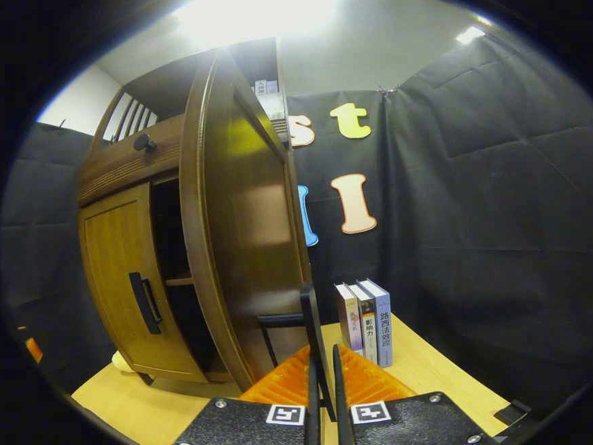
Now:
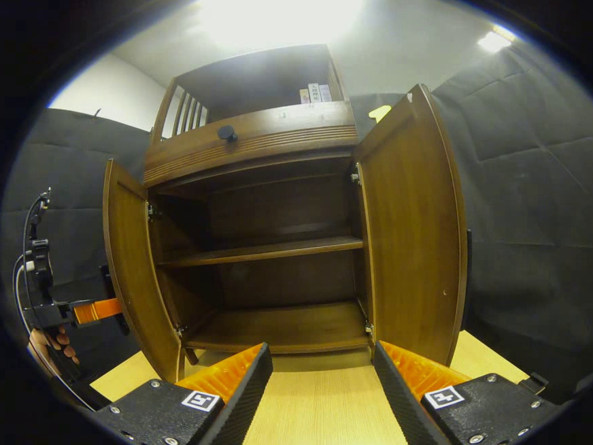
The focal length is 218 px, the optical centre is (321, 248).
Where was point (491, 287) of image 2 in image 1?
[465, 298]
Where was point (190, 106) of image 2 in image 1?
[136, 113]
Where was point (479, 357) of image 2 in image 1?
[449, 381]
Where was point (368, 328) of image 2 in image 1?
hidden
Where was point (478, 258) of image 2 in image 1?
[449, 266]
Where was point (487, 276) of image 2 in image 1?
[460, 286]
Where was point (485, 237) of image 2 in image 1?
[457, 243]
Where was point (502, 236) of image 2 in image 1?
[476, 241]
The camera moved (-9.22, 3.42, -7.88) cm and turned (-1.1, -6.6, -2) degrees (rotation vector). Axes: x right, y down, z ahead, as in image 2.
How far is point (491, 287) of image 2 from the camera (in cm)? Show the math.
Match in image 1: (465, 298)
Lens distortion: too large to triangulate
Depth by eye ~ 66.9 cm
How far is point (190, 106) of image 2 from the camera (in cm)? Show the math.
Match in image 1: (136, 113)
Lens distortion: too large to triangulate
Depth by eye ~ 53.3 cm
